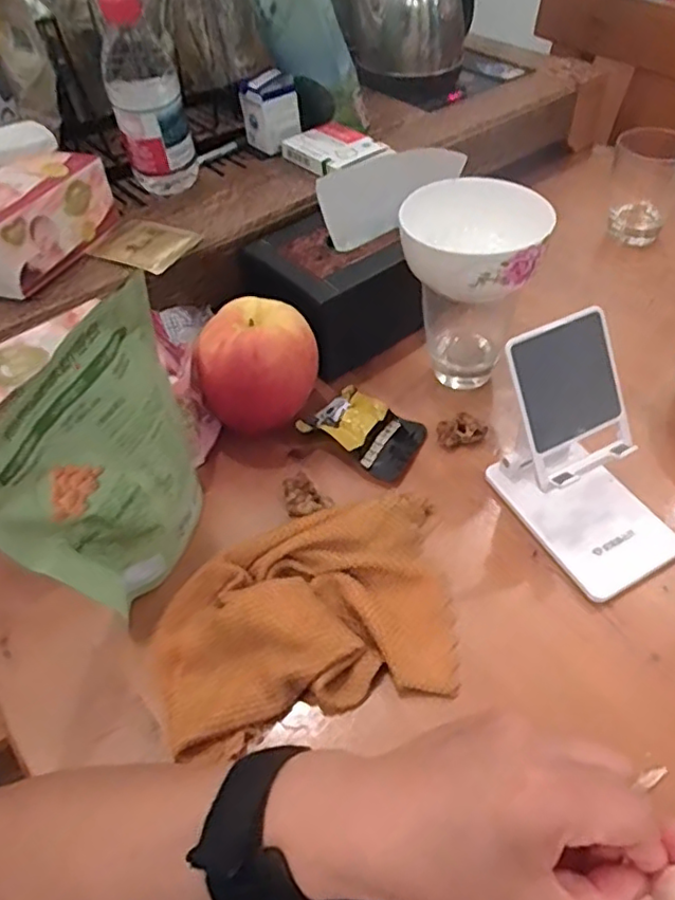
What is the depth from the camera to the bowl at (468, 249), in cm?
49.4
